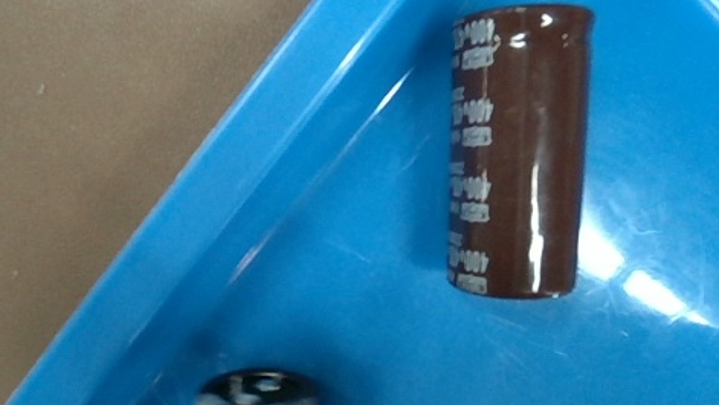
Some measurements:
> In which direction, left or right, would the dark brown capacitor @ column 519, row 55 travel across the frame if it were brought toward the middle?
left
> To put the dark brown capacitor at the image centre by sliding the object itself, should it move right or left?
left
